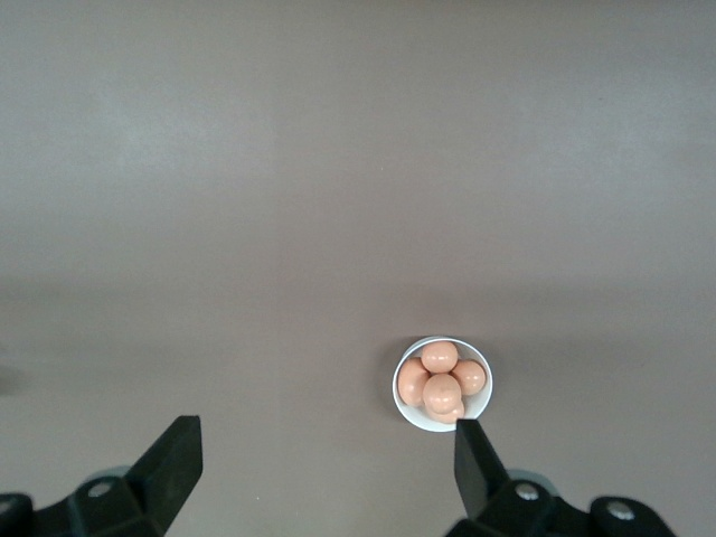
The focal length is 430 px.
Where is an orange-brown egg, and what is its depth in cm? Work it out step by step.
Pixel: (468, 371)
Edges: (461, 360), (478, 391)
Size in pixels = √((478 − 461)² + (391 − 360)²) = 35 px
True size ≈ 4.0 cm
Distance = focal length × true size / size in pixels = 430 × 4.0 / 35 = 49.1 cm
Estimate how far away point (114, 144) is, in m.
0.504
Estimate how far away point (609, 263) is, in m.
0.531
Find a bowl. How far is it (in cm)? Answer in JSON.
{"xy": [476, 403], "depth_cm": 51.7}
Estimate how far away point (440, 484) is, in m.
0.583
